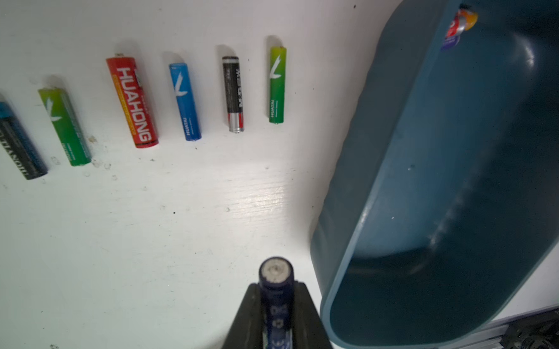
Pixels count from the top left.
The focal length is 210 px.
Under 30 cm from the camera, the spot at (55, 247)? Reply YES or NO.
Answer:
YES.
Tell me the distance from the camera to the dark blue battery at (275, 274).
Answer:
8.0 cm.
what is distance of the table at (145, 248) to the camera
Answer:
17.2 cm.
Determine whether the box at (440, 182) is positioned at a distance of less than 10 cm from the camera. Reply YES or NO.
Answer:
NO.
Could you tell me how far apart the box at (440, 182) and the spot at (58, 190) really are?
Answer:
30.1 cm.
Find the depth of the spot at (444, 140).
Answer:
17.8 cm.
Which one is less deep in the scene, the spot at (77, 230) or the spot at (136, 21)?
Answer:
The spot at (136, 21).
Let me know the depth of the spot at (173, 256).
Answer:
17.9 cm.
